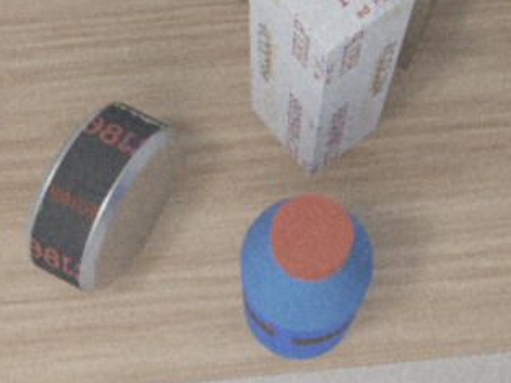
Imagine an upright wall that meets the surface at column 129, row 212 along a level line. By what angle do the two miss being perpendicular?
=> 90°
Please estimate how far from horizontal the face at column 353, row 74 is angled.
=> 90°
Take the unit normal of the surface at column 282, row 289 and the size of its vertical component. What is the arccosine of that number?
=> 61°
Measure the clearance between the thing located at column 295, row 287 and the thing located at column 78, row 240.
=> 5.4 centimetres
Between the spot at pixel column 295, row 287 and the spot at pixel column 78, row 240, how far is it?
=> 9.9 centimetres
